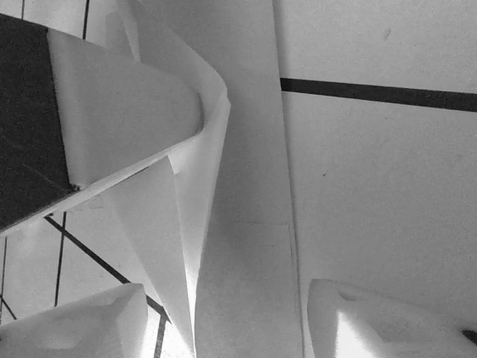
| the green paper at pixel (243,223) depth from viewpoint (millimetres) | 116 |
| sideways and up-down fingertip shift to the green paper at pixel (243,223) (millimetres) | right 7 / up 6 |
